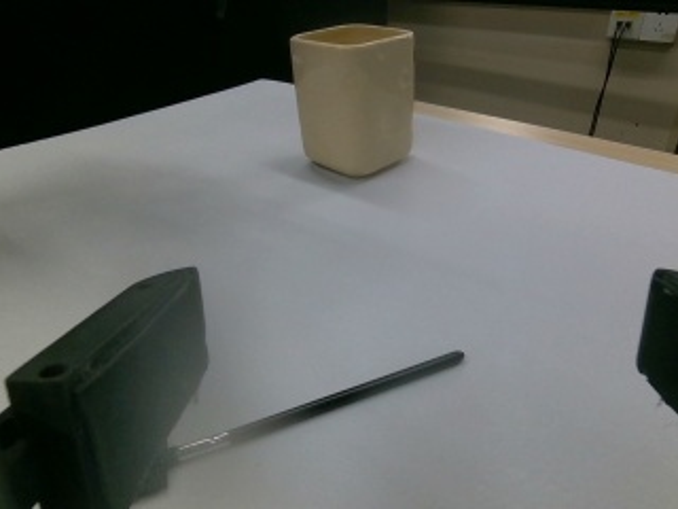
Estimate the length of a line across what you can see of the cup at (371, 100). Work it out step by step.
Real span ~ 9.7 cm
Edges: (297, 100), (412, 100)
Apparent span = 412 - 297 = 115 px
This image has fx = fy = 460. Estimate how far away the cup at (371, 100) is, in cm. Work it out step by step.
Depth = focal length * real span / apparent span = 460 * 9.7 / 115 = 38.8 cm
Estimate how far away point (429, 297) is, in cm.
26.8
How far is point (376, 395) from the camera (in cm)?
21.3
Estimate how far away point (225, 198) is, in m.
0.379
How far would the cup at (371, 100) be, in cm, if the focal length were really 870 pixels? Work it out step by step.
Depth = focal length * real span / apparent span = 870 * 9.7 / 115 = 73.4 cm
